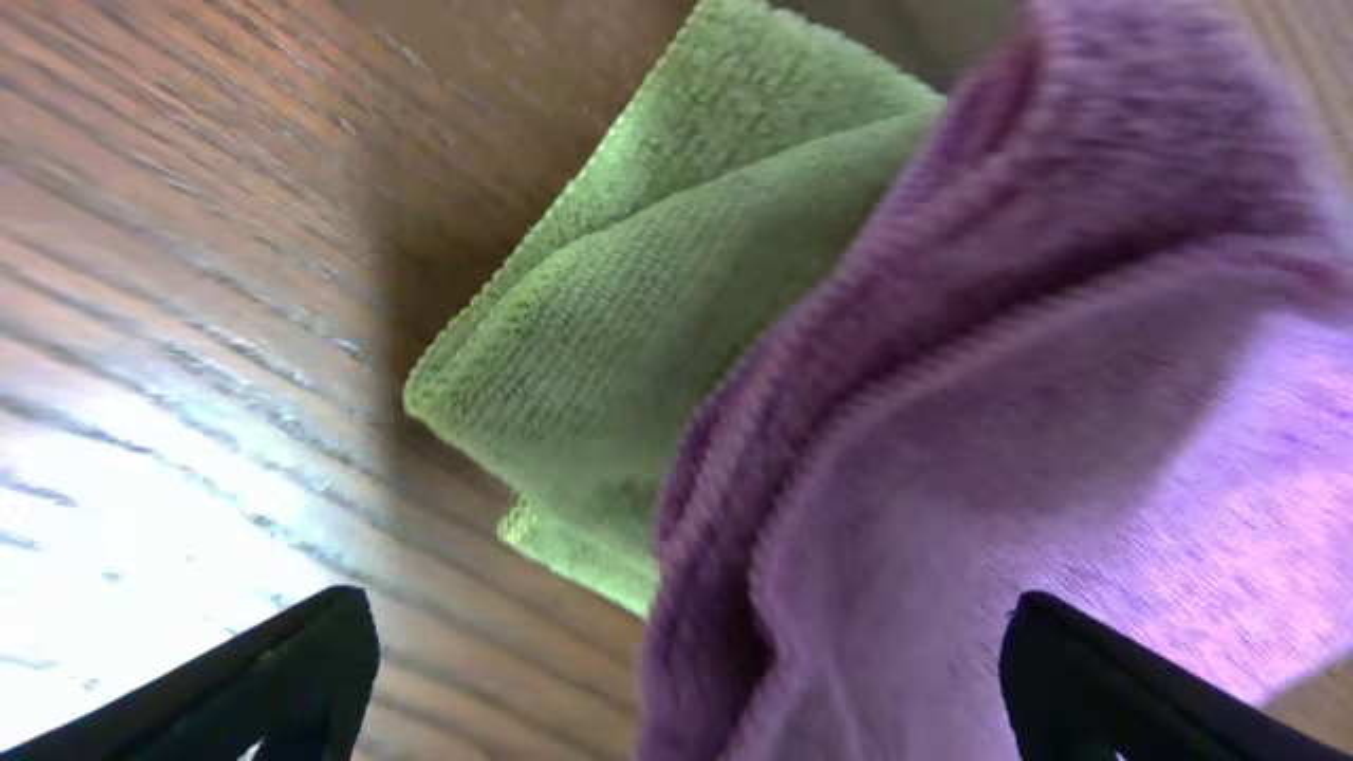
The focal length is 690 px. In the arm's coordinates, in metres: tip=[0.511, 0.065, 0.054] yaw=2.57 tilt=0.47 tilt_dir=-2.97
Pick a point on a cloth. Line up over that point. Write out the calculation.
Cloth: pixel (707, 218)
Spot straight below the gripper: (617, 548)
Error right in the image ≈ 0.014 m
Error up in the image ≈ 0.058 m
Image right, in the arm's axes = (cos(yaw), sin(yaw)) = (cos(2.57), sin(2.57)) = (-0.841, 0.541)
Image up, in the arm's axes = (-sin(yaw), cos(yaw)) = (-0.541, -0.841)
Move = error right × image right + error up × image up = 0.014 × (-0.841, 0.541) + 0.058 × (-0.541, -0.841) = (-0.043, -0.041) m
New position = tip + move = (0.511, 0.065) + (-0.043, -0.041) = (0.468, 0.024) m
Distance to move = √((-0.043)² + (-0.041)²) = 0.059 m
Lined up before the move (within 0.02 m)? 0.059 ≥ 0.02, so no
